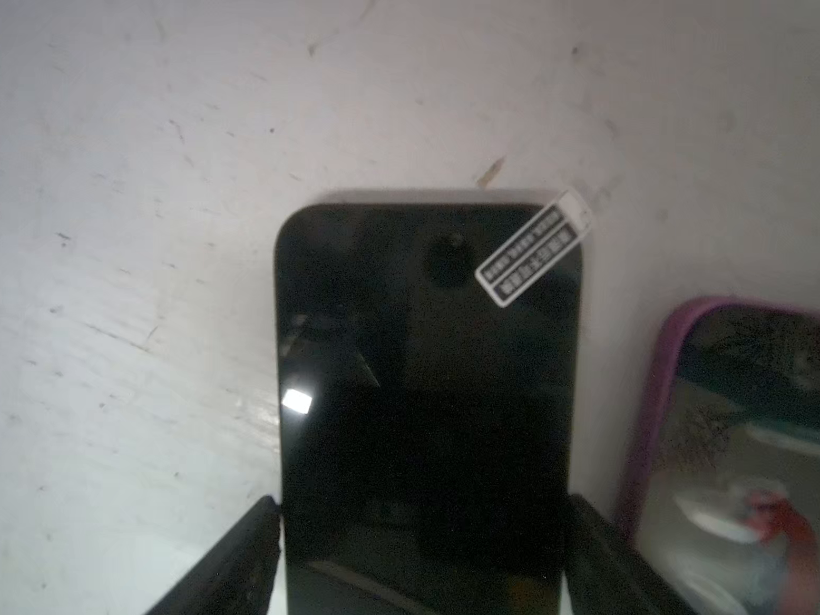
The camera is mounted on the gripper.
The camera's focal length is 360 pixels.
Prompt: In this image, should the gripper shift left or right to widen the gap between itself and the purple-cased phone seen at (794,466)?
[A] right
[B] left
Response: [B] left

Prompt: Someone wants to drag the purple-cased phone seen at (794,466) to the flat phone seen at (426,382). Do they drag it right or left in the picture?
[A] right
[B] left
Response: [B] left

